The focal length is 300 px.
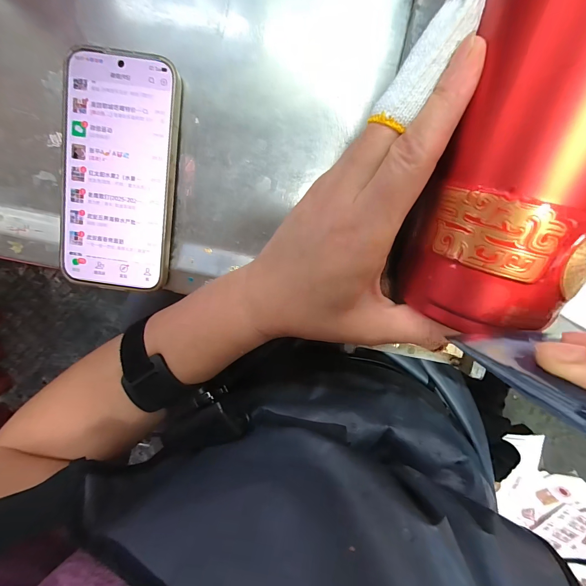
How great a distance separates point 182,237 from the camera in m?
0.231

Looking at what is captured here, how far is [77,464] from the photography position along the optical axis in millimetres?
176

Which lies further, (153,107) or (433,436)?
(433,436)

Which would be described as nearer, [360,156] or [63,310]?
[360,156]

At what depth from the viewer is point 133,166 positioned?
20.8 centimetres

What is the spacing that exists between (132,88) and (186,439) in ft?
0.808

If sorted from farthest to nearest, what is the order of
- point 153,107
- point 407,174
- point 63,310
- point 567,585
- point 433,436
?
point 63,310 → point 433,436 → point 153,107 → point 567,585 → point 407,174

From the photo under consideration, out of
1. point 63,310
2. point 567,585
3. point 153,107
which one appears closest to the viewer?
point 567,585

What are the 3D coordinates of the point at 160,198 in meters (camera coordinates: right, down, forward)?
(-0.094, -0.067, 0.213)

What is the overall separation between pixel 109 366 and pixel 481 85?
0.259 metres

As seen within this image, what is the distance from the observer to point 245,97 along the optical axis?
0.690 feet

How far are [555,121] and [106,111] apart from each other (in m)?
0.248

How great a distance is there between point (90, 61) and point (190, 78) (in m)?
0.064

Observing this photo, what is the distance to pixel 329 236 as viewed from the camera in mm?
141

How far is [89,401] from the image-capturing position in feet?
0.699

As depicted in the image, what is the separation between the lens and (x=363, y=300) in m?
0.160

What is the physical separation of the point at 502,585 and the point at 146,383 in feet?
0.703

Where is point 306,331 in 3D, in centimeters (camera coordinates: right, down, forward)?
(0.8, 2.2, 17.1)

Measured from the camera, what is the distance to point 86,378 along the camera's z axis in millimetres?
218

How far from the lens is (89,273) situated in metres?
0.220

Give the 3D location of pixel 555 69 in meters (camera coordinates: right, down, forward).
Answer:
(0.094, -0.080, 0.108)

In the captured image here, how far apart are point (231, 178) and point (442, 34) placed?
14.8cm

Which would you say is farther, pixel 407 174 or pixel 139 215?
pixel 139 215
